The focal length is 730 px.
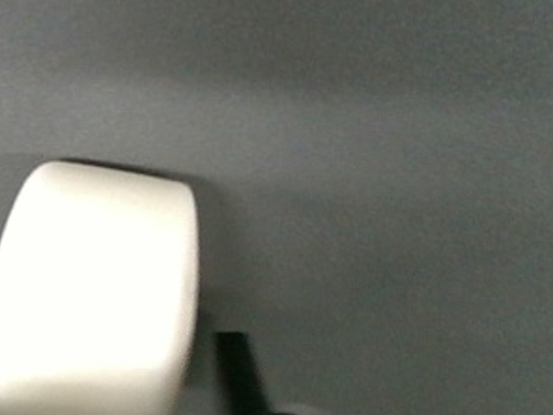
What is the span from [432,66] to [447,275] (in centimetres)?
4.7

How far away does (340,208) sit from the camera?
15.3 centimetres

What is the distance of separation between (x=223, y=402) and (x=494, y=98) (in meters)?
0.08

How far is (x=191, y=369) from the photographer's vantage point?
0.17 metres

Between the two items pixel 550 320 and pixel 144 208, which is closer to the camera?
pixel 144 208

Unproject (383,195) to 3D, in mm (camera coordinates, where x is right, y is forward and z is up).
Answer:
(21, 152, 3)

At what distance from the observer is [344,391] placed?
17.6 centimetres

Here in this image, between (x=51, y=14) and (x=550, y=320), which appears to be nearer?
(x=51, y=14)

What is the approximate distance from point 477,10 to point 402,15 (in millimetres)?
13

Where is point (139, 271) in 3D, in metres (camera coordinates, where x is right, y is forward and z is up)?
(-0.024, 0.124, -0.011)

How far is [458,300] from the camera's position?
0.542ft

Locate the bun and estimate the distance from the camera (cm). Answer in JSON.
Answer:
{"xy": [94, 318], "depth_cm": 12.0}

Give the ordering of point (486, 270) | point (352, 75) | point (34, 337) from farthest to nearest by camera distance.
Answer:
point (486, 270), point (352, 75), point (34, 337)

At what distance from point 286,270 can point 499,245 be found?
0.143 ft

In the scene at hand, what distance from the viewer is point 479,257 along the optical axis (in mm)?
160

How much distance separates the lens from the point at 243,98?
141 millimetres

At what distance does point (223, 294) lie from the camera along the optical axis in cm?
16.2

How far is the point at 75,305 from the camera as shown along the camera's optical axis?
12.0cm
